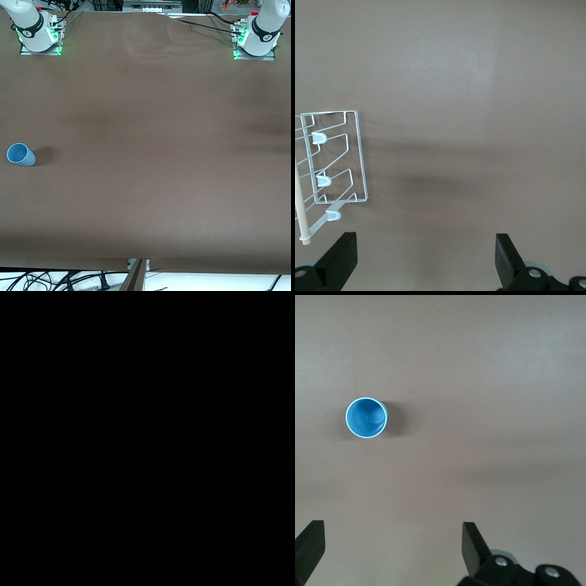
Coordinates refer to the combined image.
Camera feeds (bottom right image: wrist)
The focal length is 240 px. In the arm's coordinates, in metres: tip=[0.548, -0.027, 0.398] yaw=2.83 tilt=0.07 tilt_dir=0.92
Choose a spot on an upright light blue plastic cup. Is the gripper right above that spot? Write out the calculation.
Upright light blue plastic cup: at (367, 418)
Spot straight below the gripper: (408, 436)
Gap right in the image ≈ -0.095 m
Gap up in the image ≈ 0.044 m
Image right, in the arm's axes = (cos(yaw), sin(yaw)) = (cos(2.83), sin(2.83)) = (-0.952, 0.307)
Image up, in the arm's axes = (-sin(yaw), cos(yaw)) = (-0.307, -0.952)
Move = gap right × image right + gap up × image up = -0.095 × (-0.952, 0.307) + 0.044 × (-0.307, -0.952) = (0.077, -0.071) m
New position = tip + move = (0.548, -0.027) + (0.077, -0.071) = (0.625, -0.098) m
Distance to move = √(0.077² + (-0.071)²) = 0.105 m
Lined up (within 0.02 m)? 0.105 ≥ 0.02, so no
